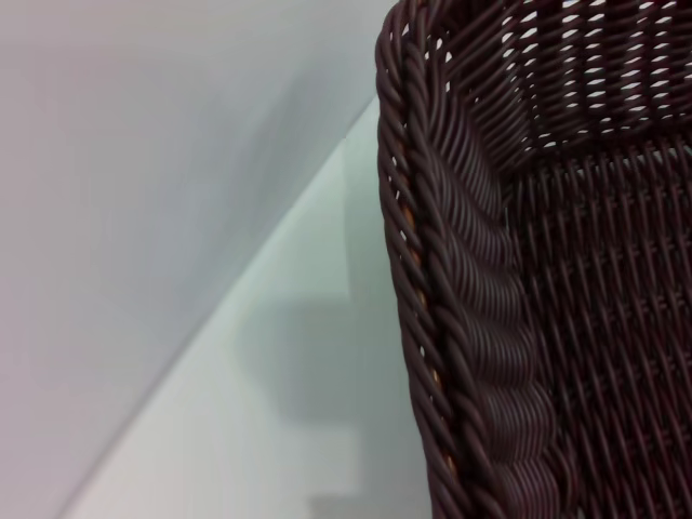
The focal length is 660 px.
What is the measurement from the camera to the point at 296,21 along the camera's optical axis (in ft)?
0.917

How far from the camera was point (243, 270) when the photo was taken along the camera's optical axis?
32.5 centimetres

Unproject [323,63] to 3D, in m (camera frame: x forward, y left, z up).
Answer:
(0.304, 0.007, 0.092)

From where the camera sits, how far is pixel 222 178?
0.287 m

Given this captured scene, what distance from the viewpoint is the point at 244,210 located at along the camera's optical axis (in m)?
0.308

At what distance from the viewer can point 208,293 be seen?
31.5 centimetres

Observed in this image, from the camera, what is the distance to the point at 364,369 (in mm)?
329

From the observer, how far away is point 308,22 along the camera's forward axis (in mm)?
285

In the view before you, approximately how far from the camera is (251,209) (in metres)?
0.311
